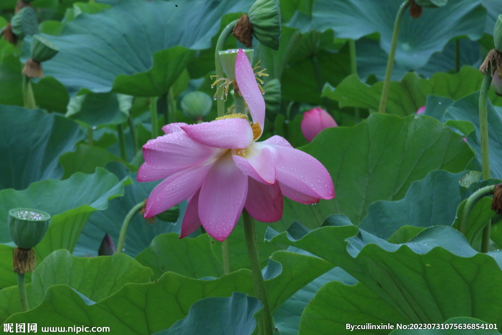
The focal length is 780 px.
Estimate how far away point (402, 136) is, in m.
1.478
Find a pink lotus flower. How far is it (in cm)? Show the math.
Location: (229, 168)
Endpoints: (138, 174), (321, 164)
Span in the image = sqrt((321 - 138)^2 + (174 - 164)^2) = 183 px
Physical span: about 22.7 cm
Distance from the camera = focal length * physical span / span in the image = 780 * 22.7 / 183 = 96.8 cm
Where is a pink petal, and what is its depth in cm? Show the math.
Location: (222, 197)
Endpoints: (215, 238), (229, 151)
Span in the image = sqrt((229 - 215)^2 + (238 - 151)^2) = 88 px
Physical span: about 10.7 cm
Distance from the camera = focal length * physical span / span in the image = 780 * 10.7 / 88 = 94.8 cm
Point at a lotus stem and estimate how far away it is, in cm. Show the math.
Location: (219, 65)
Endpoints: (218, 116), (228, 23)
Span in the image = sqrt((228 - 218)^2 + (116 - 23)^2) = 94 px
Physical span: about 13.7 cm
Distance from the camera = focal length * physical span / span in the image = 780 * 13.7 / 94 = 113.7 cm
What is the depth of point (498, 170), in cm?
134.1
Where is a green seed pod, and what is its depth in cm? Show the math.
Location: (27, 226)
Endpoints: (14, 243), (41, 211)
Span in the image = sqrt((41 - 14)^2 + (243 - 211)^2) = 42 px
Physical span: about 6.3 cm
Distance from the camera = focal length * physical span / span in the image = 780 * 6.3 / 42 = 117.0 cm
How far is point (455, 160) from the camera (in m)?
1.472
